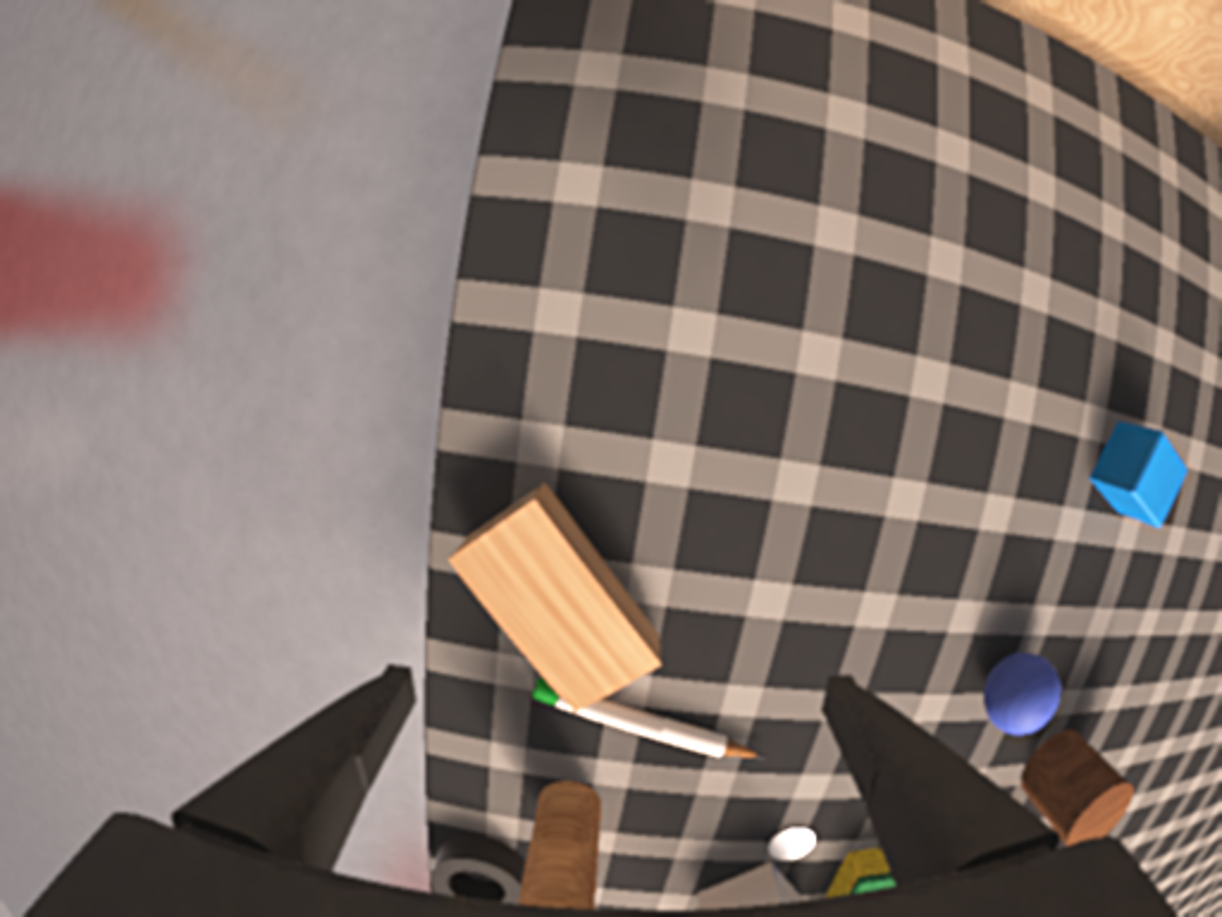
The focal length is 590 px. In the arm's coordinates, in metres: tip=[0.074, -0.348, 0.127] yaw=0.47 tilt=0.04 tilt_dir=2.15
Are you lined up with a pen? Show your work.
Pen: at (647, 724)
Going straight down, the gripper lands at: (624, 531)
Gap right in the image ≈ 0.012 m
Gap up in the image ≈ -0.085 m
Image right, in the arm's axes = (cos(yaw), sin(yaw)) = (cos(0.47), sin(0.47)) = (0.892, 0.453)
Image up, in the arm's axes = (-sin(yaw), cos(yaw)) = (-0.453, 0.892)
Move = gap right × image right + gap up × image up = 0.012 × (0.892, 0.453) + (-0.085) × (-0.453, 0.892) = (0.049, -0.070) m
Target = tip + move = (0.074, -0.348) + (0.049, -0.070) = (0.123, -0.418) m
Distance to move = √(0.049² + (-0.070)²) = 0.085 m
Lined up (within 0.02 m)? 0.085 ≥ 0.02, so no
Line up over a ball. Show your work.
Ball: at (1022, 693)
Going straight down, the gripper lands at: (624, 531)
Gap right in the image ≈ 0.180 m
Gap up in the image ≈ -0.067 m
Image right, in the arm's axes = (cos(yaw), sin(yaw)) = (cos(0.47), sin(0.47)) = (0.892, 0.453)
Image up, in the arm's axes = (-sin(yaw), cos(yaw)) = (-0.453, 0.892)
Move = gap right × image right + gap up × image up = 0.180 × (0.892, 0.453) + (-0.067) × (-0.453, 0.892) = (0.191, 0.022) m
Target = tip + move = (0.074, -0.348) + (0.191, 0.022) = (0.265, -0.326) m
Distance to move = √(0.191² + 0.022²) = 0.192 m
Lined up to begin with (within 0.02 m)? 0.192 ≥ 0.02, so no
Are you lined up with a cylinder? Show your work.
Cylinder: at (564, 848)
Going straight down, the gripper lands at: (624, 531)
Gap right in the image ≈ -0.021 m
Gap up in the image ≈ -0.128 m
Image right, in the arm's axes = (cos(yaw), sin(yaw)) = (cos(0.47), sin(0.47)) = (0.892, 0.453)
Image up, in the arm's axes = (-sin(yaw), cos(yaw)) = (-0.453, 0.892)
Move = gap right × image right + gap up × image up = -0.021 × (0.892, 0.453) + (-0.128) × (-0.453, 0.892) = (0.039, -0.124) m
Target = tip + move = (0.074, -0.348) + (0.039, -0.124) = (0.113, -0.472) m
Distance to move = √(0.039² + (-0.124)²) = 0.130 m
Lined up (within 0.02 m)? 0.130 ≥ 0.02, so no
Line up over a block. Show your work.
Block: at (557, 600)
Going straight down, the gripper lands at: (624, 531)
Gap right in the image ≈ -0.023 m
Gap up in the image ≈ -0.019 m
Image right, in the arm's axes = (cos(yaw), sin(yaw)) = (cos(0.47), sin(0.47)) = (0.892, 0.453)
Image up, in the arm's axes = (-sin(yaw), cos(yaw)) = (-0.453, 0.892)
Move = gap right × image right + gap up × image up = -0.023 × (0.892, 0.453) + (-0.019) × (-0.453, 0.892) = (-0.012, -0.027) m
Target = tip + move = (0.074, -0.348) + (-0.012, -0.027) = (0.062, -0.375) m
Distance to move = √((-0.012)² + (-0.027)²) = 0.030 m
Lined up to begin with (within 0.02 m)? 0.030 ≥ 0.02, so no
